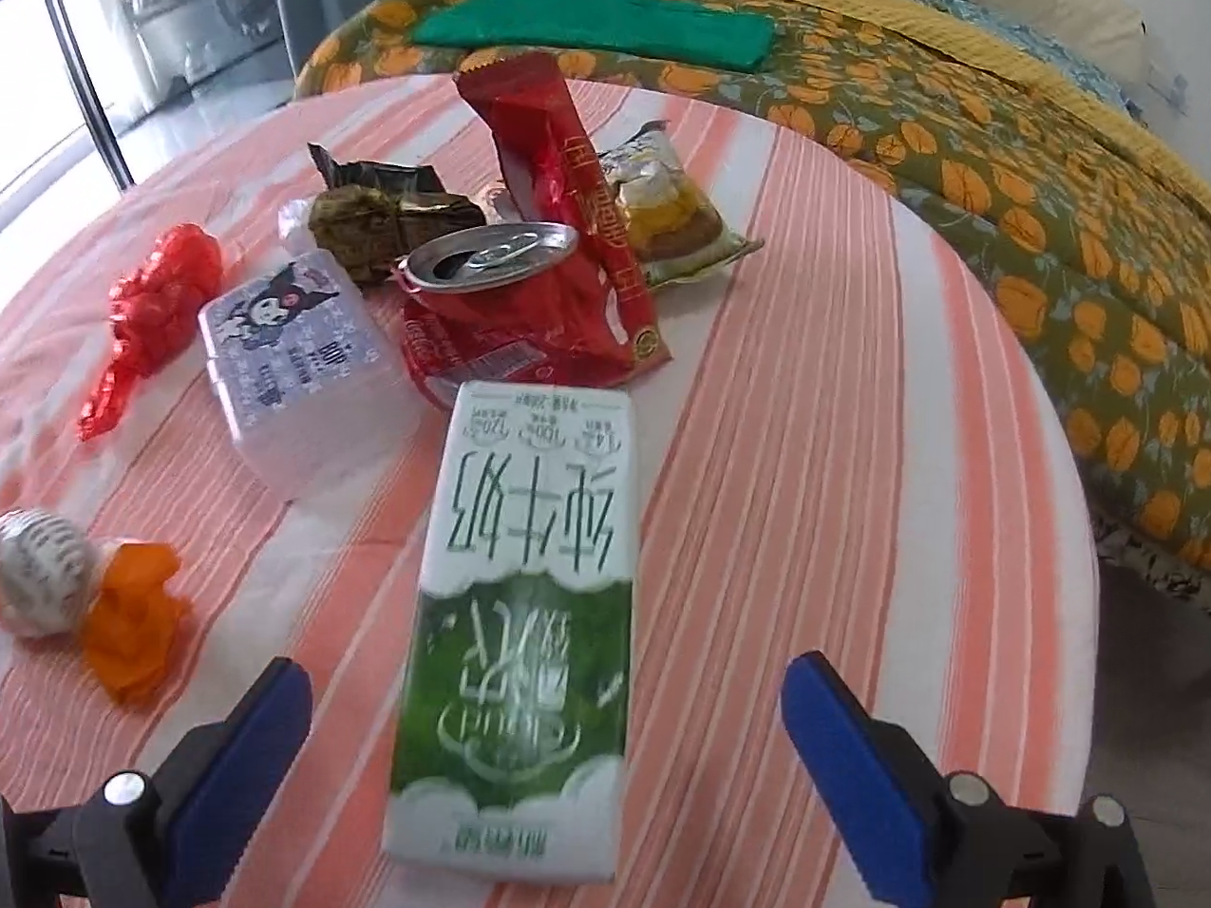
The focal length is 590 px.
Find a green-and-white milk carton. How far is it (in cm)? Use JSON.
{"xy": [529, 621], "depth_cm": 12.2}
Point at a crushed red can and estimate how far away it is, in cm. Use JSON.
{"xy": [490, 255], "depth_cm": 16.5}
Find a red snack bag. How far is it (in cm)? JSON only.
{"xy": [562, 163], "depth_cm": 16.2}
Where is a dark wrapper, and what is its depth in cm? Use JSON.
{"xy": [380, 212], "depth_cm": 20.3}
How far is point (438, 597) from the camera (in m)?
0.124
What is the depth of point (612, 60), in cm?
38.6
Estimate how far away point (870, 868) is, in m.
0.065
